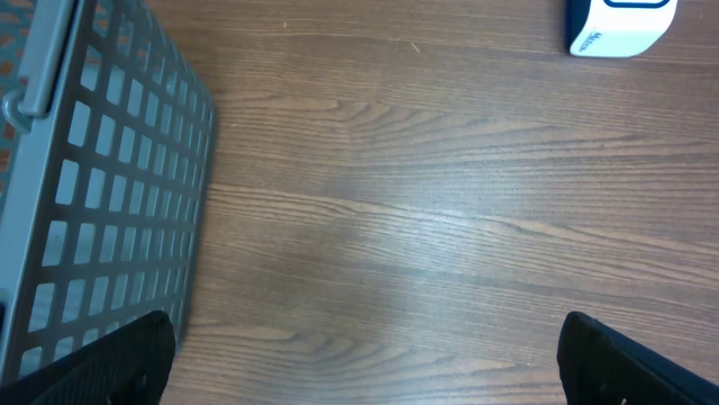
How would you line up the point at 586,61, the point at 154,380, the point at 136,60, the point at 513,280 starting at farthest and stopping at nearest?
the point at 586,61 > the point at 513,280 > the point at 136,60 > the point at 154,380

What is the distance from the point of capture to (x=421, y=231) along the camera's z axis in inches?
17.05

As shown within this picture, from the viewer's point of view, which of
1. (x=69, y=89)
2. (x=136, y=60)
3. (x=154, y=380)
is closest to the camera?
(x=154, y=380)

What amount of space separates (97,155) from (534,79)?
18.11 inches

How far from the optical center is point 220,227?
0.446 metres

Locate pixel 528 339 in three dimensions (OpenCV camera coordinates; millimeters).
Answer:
(190, 154, 412)

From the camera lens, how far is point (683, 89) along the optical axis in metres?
0.440

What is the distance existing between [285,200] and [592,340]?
39.6 centimetres

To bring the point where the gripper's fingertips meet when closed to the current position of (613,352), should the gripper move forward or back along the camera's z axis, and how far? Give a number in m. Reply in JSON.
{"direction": "back", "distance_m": 0.023}

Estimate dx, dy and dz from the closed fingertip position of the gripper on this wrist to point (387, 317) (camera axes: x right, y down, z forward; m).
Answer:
(0.031, 0.098, 0.327)

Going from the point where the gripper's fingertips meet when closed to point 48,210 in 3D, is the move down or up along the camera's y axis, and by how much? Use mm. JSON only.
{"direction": "up", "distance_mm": 30}

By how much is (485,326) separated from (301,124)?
12.85 inches

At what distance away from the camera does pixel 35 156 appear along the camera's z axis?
0.189 m

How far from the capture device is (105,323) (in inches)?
10.57

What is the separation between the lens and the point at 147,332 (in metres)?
0.084

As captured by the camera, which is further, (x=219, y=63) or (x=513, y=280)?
(x=219, y=63)

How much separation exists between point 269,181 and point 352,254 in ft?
0.447

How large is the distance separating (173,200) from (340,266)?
7.61 inches

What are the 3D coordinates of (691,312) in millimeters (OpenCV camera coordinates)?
(372, 122, 407)

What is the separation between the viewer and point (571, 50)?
440mm

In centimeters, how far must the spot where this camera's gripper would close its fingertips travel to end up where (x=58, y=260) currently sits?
21.7

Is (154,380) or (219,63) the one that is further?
(219,63)

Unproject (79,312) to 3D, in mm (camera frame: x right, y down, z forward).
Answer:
(-186, 71, 238)

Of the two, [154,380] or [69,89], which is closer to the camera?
[154,380]

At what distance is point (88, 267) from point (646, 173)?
1.839 ft

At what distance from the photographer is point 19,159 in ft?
0.616

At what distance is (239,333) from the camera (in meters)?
0.430
